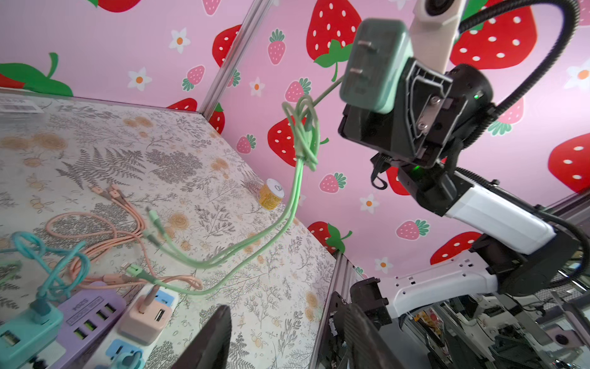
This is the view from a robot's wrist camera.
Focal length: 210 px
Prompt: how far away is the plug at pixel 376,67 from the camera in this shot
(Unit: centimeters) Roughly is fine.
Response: 12

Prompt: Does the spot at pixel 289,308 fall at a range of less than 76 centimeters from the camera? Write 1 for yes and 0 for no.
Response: 1

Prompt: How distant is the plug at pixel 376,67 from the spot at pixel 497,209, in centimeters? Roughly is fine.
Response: 34

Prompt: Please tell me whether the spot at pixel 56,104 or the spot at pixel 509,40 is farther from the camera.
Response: spot at pixel 509,40

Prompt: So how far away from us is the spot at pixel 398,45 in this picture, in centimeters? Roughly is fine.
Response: 12

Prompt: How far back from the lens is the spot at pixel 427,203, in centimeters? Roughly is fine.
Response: 30

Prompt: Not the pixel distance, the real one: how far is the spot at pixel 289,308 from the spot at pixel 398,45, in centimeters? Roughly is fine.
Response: 48

